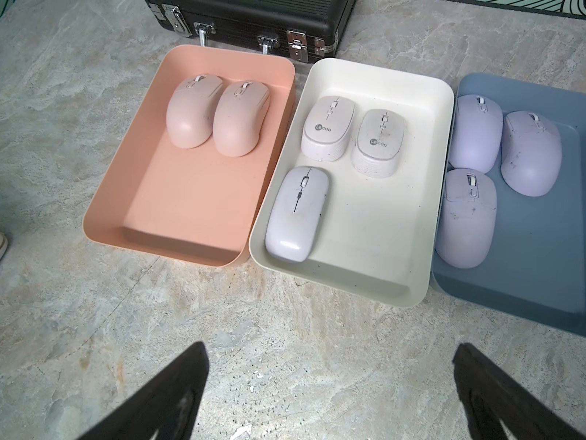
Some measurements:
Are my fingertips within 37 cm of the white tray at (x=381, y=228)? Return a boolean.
true

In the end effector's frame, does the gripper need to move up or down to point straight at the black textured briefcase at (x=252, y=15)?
up

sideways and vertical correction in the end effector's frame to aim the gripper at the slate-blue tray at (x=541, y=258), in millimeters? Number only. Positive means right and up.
[+250, -80]

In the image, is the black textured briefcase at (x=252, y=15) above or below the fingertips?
above

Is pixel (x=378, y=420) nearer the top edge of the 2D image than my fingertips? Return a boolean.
false

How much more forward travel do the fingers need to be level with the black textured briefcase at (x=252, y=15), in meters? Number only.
0.360

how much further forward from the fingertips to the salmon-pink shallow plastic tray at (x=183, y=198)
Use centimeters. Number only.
23.6

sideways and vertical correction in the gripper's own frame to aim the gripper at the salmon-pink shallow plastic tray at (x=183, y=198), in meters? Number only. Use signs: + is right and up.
[-0.188, -0.035]

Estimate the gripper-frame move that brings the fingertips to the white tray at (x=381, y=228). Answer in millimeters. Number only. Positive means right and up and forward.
[+67, -58, +204]

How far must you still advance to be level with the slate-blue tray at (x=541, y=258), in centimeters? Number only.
17.7

